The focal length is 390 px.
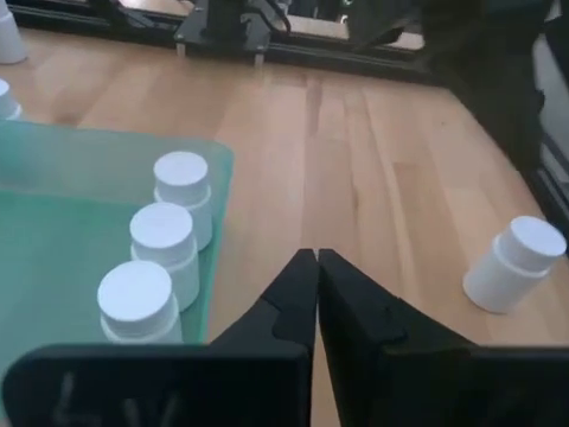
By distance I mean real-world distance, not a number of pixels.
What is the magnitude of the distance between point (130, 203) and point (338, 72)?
14.36 inches

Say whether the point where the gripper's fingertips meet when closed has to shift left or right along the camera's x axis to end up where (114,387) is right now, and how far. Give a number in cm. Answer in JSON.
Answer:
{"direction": "left", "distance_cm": 2.4}

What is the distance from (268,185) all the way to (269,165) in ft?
0.10

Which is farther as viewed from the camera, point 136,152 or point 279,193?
point 279,193

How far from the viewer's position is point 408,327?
0.207ft

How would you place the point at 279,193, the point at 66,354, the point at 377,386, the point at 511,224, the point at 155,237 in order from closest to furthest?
1. the point at 66,354
2. the point at 377,386
3. the point at 155,237
4. the point at 511,224
5. the point at 279,193

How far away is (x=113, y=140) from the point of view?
0.28 meters

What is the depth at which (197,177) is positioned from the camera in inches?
9.90

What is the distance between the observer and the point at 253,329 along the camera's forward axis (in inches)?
2.47

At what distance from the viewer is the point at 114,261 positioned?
0.921 ft

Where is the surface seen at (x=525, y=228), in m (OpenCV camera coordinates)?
(0.166, 0.010, 0.265)

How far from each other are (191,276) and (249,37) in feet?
1.34

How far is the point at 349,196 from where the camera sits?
0.37 meters

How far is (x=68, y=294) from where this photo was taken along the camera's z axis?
0.844 ft

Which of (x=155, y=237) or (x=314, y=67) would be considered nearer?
(x=155, y=237)

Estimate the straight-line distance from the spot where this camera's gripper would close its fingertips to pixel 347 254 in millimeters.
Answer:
211

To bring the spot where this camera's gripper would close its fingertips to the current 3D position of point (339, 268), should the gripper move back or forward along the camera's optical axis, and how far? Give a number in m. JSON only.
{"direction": "back", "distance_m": 0.018}

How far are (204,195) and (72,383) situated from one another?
230 mm

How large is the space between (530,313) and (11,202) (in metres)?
0.42

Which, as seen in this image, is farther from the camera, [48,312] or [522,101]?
[48,312]

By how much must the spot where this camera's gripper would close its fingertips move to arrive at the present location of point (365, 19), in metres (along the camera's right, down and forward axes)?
(0.028, -0.107, 0.065)

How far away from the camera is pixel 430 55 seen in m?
0.20

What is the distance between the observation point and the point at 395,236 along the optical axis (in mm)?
336

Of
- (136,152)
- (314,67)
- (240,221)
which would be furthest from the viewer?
(314,67)

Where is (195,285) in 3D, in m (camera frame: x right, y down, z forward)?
(-0.060, 0.048, 0.253)

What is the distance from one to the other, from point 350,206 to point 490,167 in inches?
7.51

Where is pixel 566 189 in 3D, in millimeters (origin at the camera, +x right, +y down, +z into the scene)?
(286, -25, 389)
